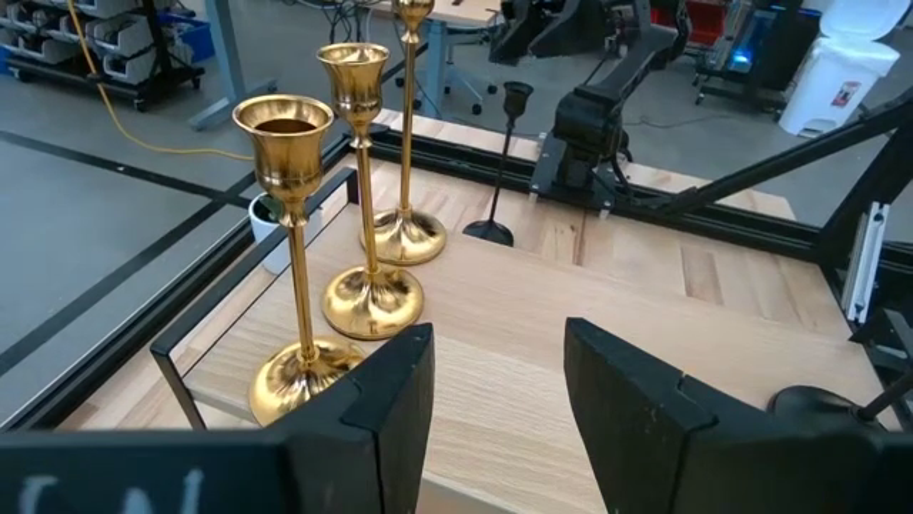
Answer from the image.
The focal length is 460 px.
The gold holders at x=374, y=303 within 5 inches of the fingers' ends? True or false? False
